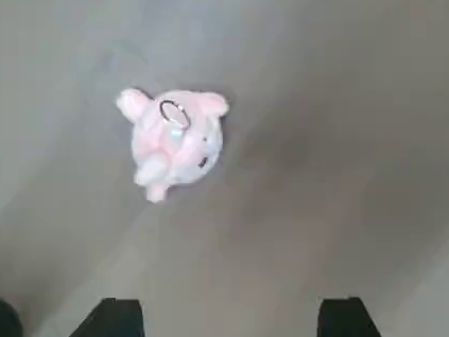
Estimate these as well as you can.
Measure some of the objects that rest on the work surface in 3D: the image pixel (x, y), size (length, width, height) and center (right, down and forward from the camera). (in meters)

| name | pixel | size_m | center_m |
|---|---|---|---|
| pink plush toy | [177, 136] | [0.091, 0.088, 0.086] | [-0.038, -0.030, 0.350] |

